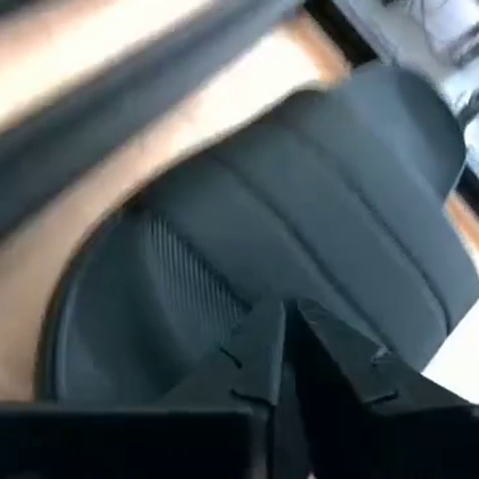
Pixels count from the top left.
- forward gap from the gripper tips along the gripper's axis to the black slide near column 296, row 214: 1 inch
